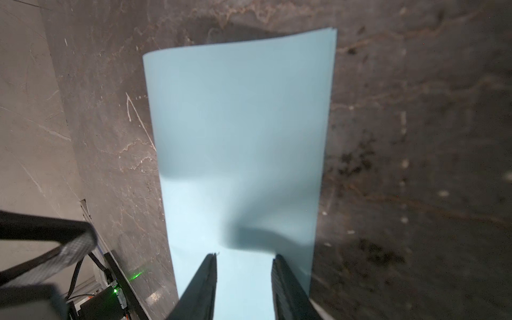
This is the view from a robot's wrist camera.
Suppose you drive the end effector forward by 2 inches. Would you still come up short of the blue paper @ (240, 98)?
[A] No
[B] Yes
A
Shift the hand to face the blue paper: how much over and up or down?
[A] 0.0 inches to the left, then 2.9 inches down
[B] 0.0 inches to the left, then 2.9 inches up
B
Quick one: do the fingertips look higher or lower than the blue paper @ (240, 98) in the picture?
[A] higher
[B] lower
B
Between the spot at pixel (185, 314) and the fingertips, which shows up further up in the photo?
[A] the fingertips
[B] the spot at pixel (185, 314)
A
